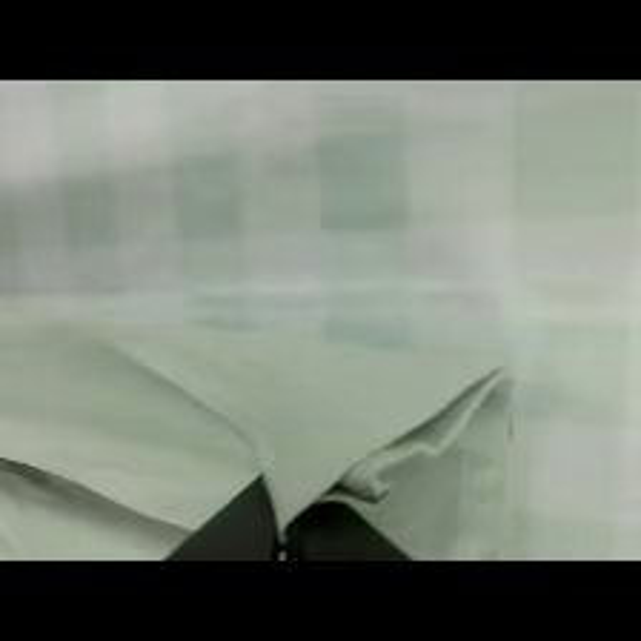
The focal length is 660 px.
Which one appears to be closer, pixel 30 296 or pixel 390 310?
pixel 390 310

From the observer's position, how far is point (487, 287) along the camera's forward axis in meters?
0.254

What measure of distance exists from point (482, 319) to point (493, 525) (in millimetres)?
83

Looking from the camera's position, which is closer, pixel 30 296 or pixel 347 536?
pixel 347 536

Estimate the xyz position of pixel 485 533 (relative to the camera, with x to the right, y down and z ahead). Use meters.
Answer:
(0.083, 0.071, 0.264)

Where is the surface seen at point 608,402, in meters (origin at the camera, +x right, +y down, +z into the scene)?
(0.121, 0.017, 0.241)

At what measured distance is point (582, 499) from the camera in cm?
25.2

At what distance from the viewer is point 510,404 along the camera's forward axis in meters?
0.258

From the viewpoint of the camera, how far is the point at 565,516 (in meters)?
0.256

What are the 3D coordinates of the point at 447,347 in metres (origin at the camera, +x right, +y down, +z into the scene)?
(0.069, -0.003, 0.267)

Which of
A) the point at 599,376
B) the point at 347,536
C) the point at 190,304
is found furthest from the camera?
the point at 190,304

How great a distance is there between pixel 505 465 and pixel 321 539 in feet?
0.474

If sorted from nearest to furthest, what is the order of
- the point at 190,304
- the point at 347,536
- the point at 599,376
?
the point at 347,536 → the point at 599,376 → the point at 190,304

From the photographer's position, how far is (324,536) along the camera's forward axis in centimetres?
14.3

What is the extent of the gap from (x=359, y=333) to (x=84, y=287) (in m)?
0.166

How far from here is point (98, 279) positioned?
36.0 cm

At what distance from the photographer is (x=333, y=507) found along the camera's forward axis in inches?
6.29

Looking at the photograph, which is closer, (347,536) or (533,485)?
(347,536)

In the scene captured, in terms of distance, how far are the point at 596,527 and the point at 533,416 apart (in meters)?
0.048

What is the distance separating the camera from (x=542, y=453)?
256 mm

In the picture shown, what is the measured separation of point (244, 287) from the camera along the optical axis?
0.313 m
